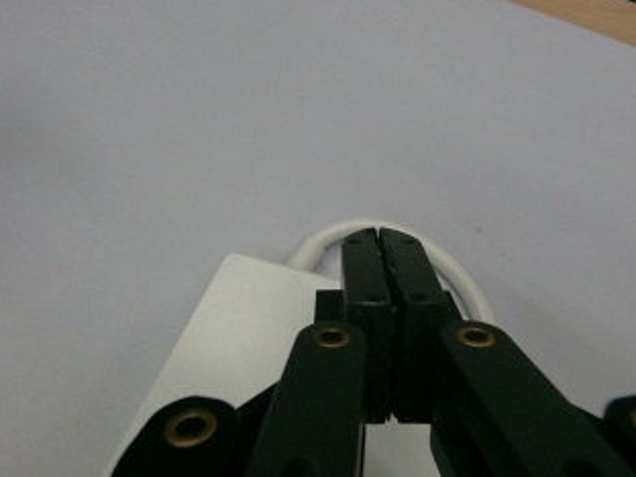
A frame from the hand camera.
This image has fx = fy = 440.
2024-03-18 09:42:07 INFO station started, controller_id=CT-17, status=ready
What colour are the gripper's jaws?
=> Black
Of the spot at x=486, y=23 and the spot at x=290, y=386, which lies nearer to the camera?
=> spot at x=290, y=386
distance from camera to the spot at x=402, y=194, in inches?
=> 7.8
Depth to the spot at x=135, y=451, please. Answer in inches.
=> 2.1
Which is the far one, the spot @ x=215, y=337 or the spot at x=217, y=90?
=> spot at x=217, y=90
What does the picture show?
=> A gripper with its jaws closed is held over a flat white object with a curved white cord, on a pale surface.
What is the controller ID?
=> CT-17
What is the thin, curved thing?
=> It looks like a white cord or cable.
